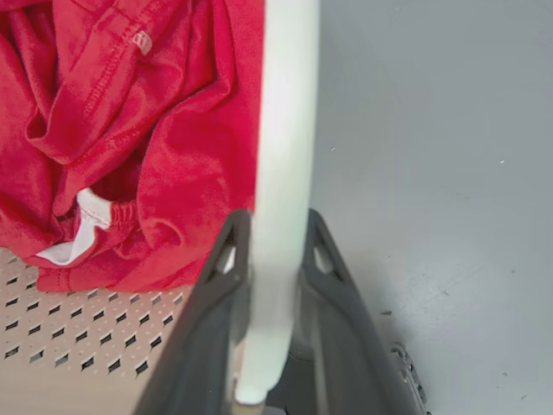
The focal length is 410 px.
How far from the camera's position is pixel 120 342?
19.3cm

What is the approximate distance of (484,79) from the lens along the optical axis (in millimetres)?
306

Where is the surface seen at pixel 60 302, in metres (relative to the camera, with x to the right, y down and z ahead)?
(-0.113, 0.050, 0.214)

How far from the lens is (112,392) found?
0.171 m

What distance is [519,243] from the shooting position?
0.316 m

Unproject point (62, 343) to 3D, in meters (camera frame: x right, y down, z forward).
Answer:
(-0.099, 0.063, 0.190)

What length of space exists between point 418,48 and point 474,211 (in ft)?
0.427

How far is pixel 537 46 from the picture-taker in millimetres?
303

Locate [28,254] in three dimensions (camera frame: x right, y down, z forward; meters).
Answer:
(-0.131, 0.025, 0.214)

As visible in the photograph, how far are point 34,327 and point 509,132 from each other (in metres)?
0.332

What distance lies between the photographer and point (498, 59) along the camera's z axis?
30.4 cm

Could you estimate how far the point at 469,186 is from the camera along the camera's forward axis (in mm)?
316

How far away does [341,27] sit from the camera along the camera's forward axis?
29.8 centimetres

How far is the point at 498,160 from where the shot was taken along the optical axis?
31.1cm
